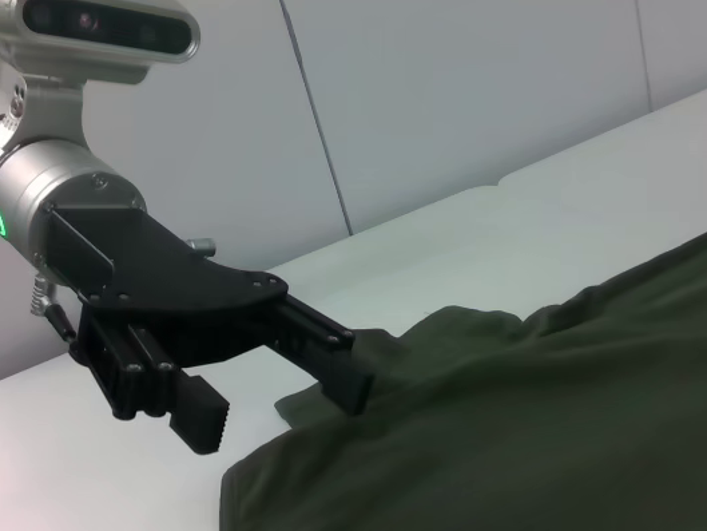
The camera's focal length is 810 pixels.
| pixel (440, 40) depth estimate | 82 centimetres |
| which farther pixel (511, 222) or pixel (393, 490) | pixel (511, 222) |
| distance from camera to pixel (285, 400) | 55 centimetres |
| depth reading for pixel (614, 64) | 90 centimetres |
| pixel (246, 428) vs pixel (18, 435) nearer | pixel (246, 428) |
